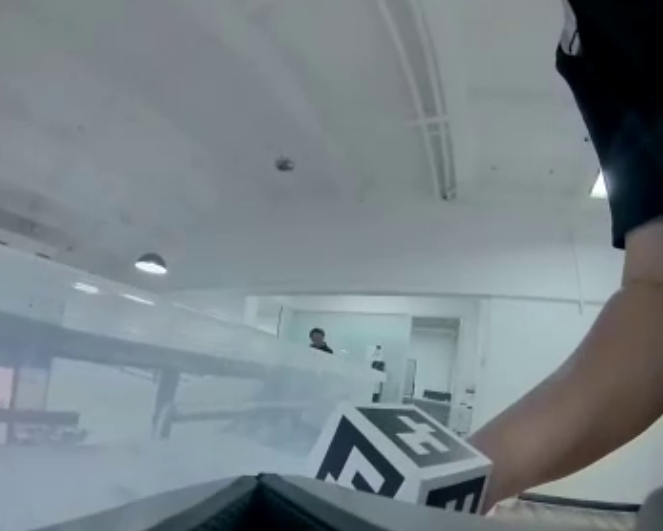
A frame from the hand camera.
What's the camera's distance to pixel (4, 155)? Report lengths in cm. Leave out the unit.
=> 264.2
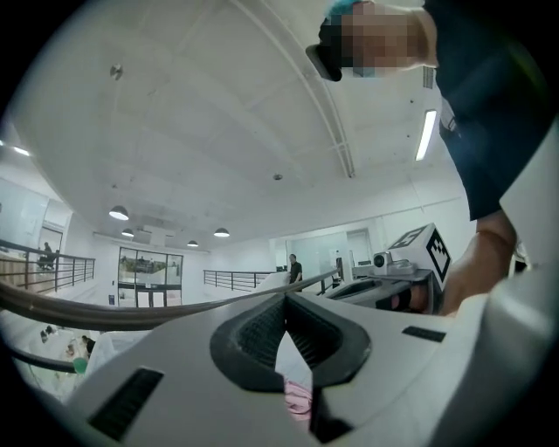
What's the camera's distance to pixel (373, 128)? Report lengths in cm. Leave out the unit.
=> 192.6
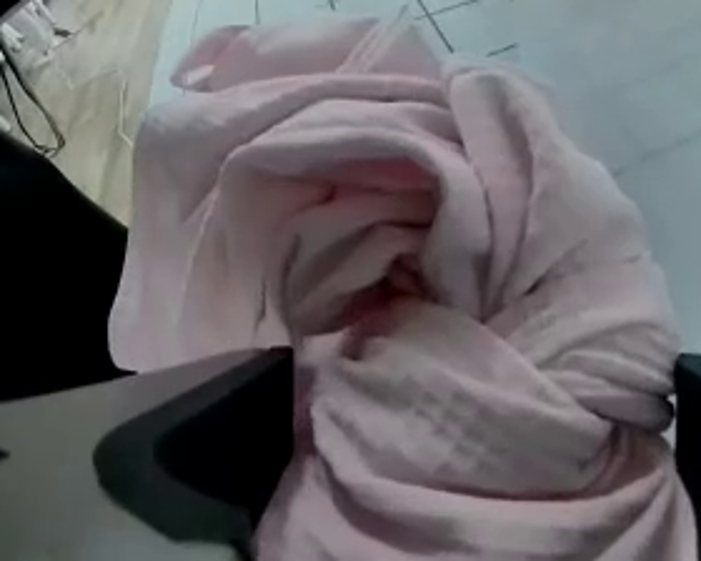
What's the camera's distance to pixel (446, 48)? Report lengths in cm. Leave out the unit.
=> 22.0
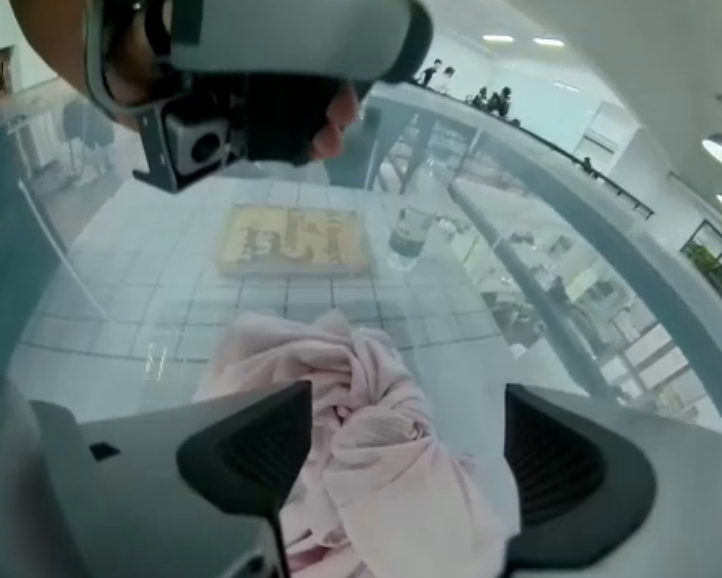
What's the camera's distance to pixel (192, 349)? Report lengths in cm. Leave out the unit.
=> 29.3
